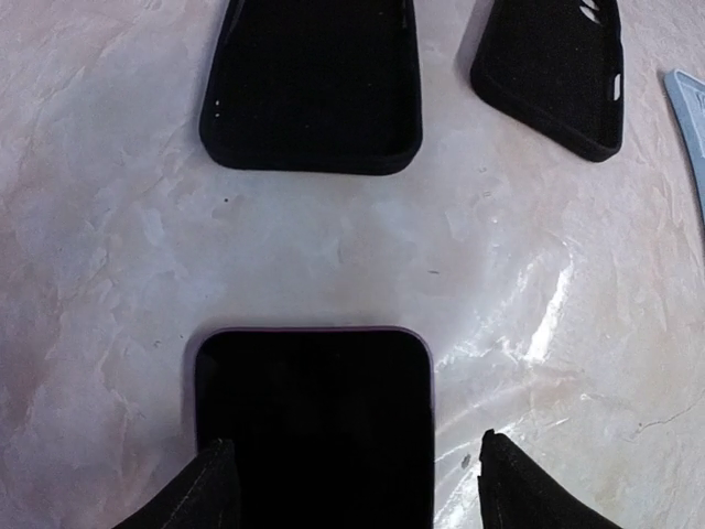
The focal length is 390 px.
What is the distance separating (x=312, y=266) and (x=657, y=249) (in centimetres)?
15.8

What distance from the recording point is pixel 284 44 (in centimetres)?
13.5

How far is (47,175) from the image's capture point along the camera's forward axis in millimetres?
116

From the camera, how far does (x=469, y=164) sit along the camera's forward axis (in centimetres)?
13.8

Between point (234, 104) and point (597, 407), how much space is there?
0.180 m

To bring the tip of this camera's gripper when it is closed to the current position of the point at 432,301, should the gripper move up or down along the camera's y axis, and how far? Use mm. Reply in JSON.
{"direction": "up", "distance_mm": 39}

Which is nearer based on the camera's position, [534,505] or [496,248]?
[534,505]

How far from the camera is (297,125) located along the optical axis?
0.421 ft

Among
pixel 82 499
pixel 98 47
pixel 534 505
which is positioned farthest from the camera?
pixel 98 47

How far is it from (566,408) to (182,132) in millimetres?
174

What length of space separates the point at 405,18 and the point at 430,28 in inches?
0.51

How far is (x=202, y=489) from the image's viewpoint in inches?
2.77

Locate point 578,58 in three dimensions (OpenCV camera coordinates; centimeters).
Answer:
(11.5, -10.6, 15.7)

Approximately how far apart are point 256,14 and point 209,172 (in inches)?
2.95

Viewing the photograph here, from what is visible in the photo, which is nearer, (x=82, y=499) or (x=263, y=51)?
(x=82, y=499)

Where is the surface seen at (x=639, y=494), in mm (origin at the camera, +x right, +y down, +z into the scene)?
(130, 104, 121)

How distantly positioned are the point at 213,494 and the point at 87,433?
6.3 cm

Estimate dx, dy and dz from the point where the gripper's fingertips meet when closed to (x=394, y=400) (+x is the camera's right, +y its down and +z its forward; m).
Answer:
(0.011, -0.010, 0.018)

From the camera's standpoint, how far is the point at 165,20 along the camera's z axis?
13.5 cm

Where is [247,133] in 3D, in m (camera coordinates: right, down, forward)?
(-0.037, -0.045, 0.126)

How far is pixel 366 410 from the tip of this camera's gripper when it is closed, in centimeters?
1.8

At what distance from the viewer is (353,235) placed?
12.7cm

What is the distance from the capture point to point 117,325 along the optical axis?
111 millimetres

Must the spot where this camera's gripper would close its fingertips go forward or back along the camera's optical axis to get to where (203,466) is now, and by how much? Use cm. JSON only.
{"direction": "back", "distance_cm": 1.8}

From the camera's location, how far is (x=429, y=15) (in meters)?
0.152

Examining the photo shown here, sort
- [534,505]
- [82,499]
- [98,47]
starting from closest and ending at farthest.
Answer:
[534,505] → [82,499] → [98,47]
